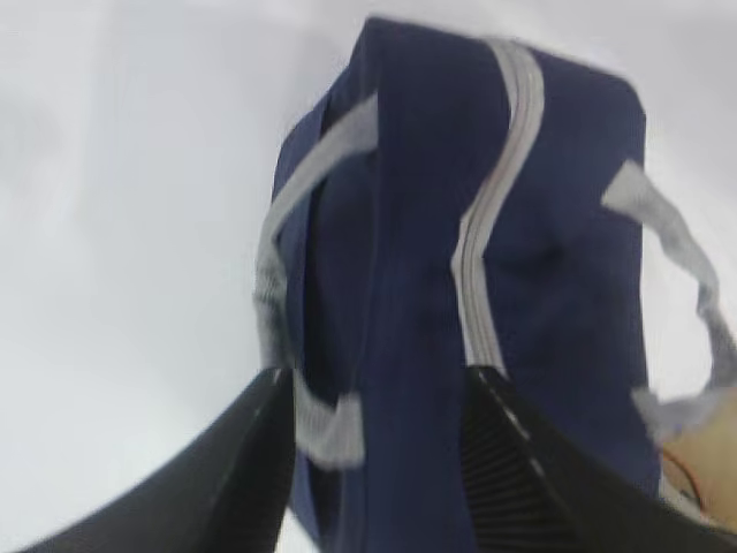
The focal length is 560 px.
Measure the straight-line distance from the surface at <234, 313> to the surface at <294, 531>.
145 mm
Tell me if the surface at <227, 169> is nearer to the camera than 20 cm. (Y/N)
N
